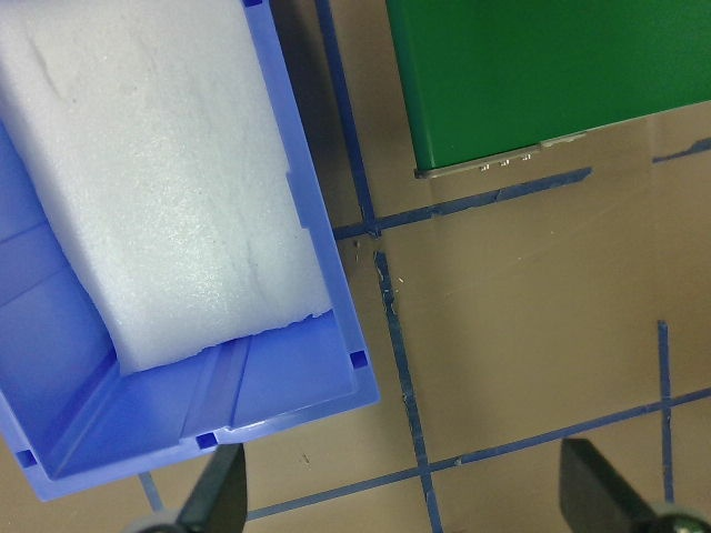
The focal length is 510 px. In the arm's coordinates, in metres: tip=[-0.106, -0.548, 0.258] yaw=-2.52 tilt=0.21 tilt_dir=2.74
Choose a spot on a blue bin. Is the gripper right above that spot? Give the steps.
Blue bin: pixel (82, 426)
Where the gripper would land: (356, 312)
Offset right in the picture ≈ -0.169 m
Offset up in the picture ≈ -0.085 m
Picture right, in the arm's axes = (cos(yaw), sin(yaw)) = (cos(-2.52), sin(-2.52)) = (-0.813, -0.582)
Picture up, in the arm's axes = (-sin(yaw), cos(yaw)) = (0.582, -0.813)
Move = offset right · picture right + offset up · picture up = -0.169 · (-0.813, -0.582) + (-0.085) · (0.582, -0.813) = (0.088, 0.167) m
New position = tip + move = (-0.106, -0.548) + (0.088, 0.167) = (-0.018, -0.381) m
Distance to move = √(0.088² + 0.167²) = 0.189 m
Lined up (within 0.02 m)? 0.189 ≥ 0.02, so no
